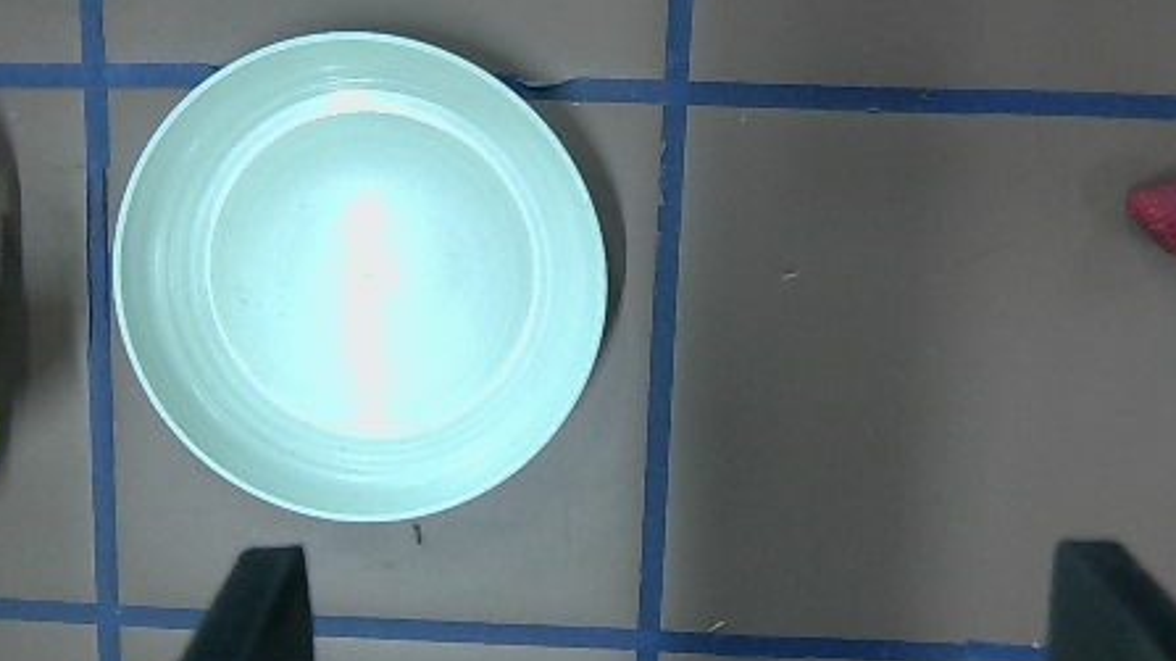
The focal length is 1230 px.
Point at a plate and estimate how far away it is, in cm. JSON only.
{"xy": [361, 280], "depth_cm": 51.1}
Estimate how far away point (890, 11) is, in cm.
49.1
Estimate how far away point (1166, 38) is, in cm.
49.0
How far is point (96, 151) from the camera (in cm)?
51.1
